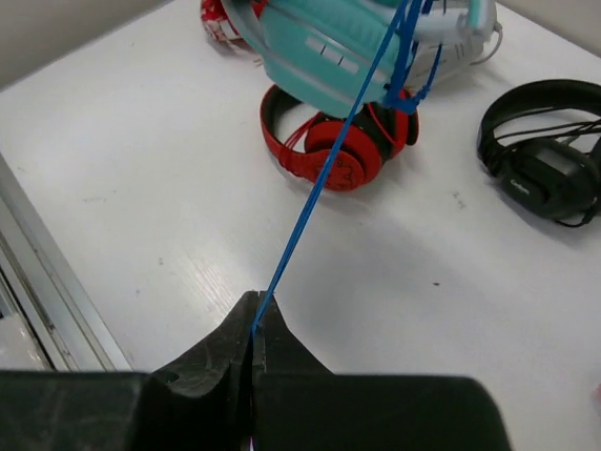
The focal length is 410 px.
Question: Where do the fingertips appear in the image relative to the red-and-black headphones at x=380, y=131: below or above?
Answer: below

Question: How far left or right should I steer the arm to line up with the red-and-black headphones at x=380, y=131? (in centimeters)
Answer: right 11.3 centimeters

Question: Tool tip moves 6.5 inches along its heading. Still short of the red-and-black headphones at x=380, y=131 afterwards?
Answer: yes

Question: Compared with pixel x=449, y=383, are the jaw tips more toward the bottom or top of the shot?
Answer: top

